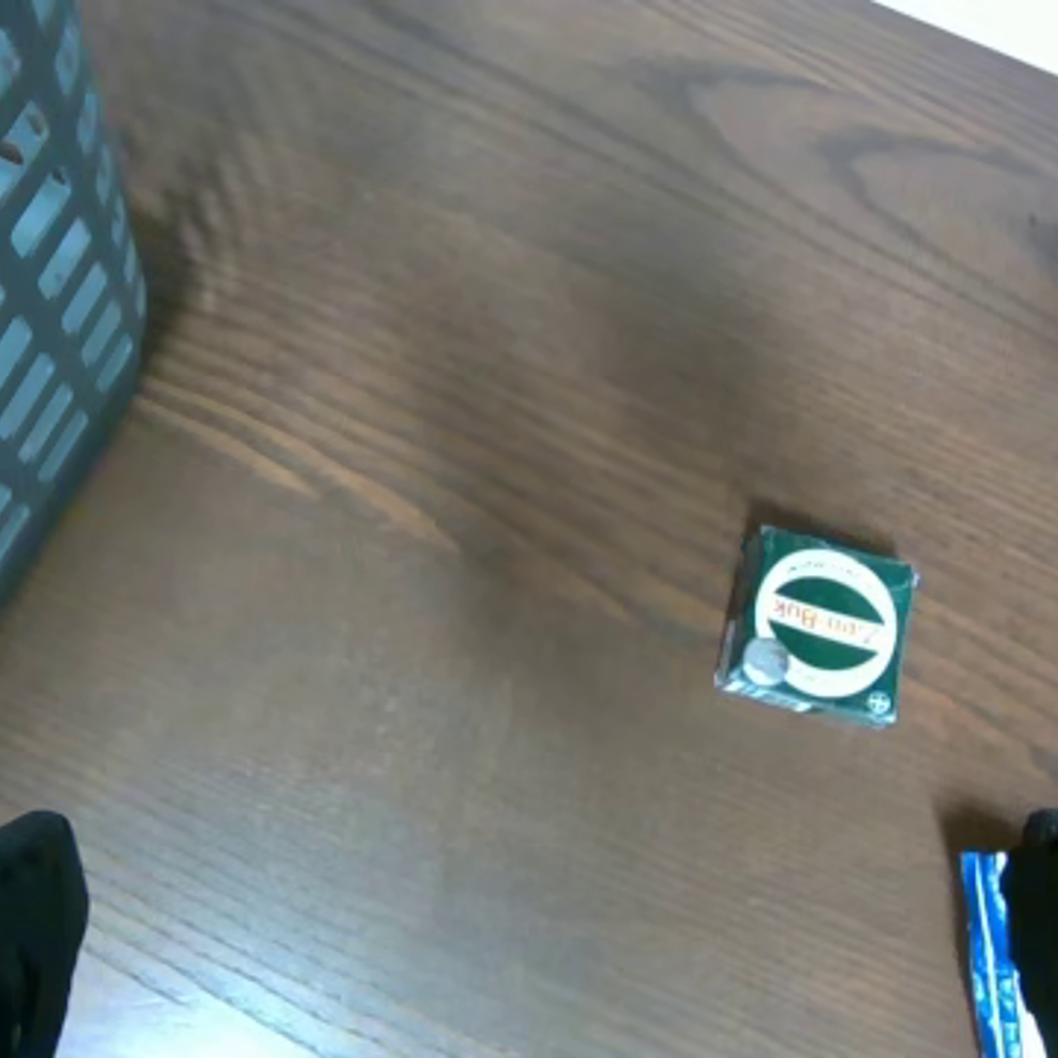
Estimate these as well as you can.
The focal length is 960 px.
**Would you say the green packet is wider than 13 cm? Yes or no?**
no

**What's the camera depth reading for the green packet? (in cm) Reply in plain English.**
It's about 36 cm away.

